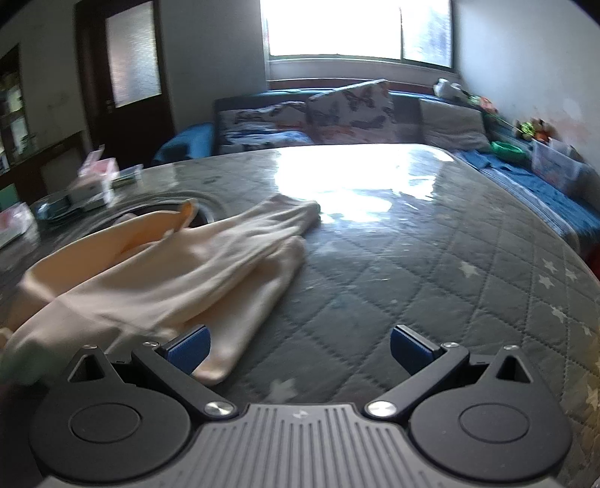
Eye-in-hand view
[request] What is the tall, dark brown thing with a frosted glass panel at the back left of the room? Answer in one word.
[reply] Door
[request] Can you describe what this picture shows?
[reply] A robot gripper faces a grey quilted surface with a star pattern and a rumpled beige cloth on it, in a room with a cushioned sofa beneath a bright window.
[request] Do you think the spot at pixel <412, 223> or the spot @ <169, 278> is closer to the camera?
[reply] spot @ <169, 278>
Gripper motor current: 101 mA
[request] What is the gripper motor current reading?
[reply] The gripper motor current is 101 mA.
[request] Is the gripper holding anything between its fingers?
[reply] No, it's empty.
